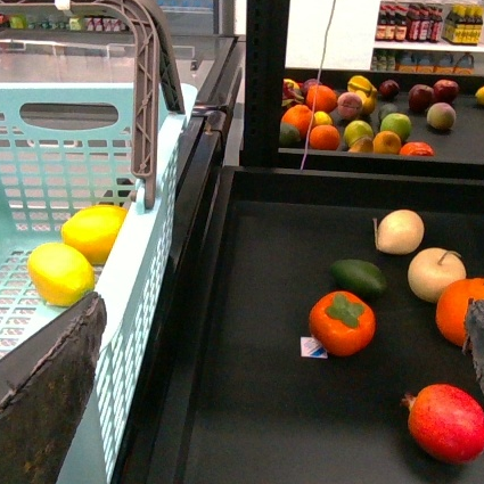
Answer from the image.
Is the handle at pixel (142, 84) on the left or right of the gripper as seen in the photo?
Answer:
Left.
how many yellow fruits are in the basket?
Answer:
there are two yellow fruits in the basket.
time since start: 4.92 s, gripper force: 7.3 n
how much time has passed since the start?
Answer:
4.92 seconds have passed since the start.
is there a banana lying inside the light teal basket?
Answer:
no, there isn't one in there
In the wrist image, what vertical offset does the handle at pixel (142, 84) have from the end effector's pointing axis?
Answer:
0.005 m up.
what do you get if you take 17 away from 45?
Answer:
taking 17 away from 45 leaves 28.
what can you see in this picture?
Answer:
a pale teal basket, assorted fruit, black bins, bottles on a shelf, gripper fingers
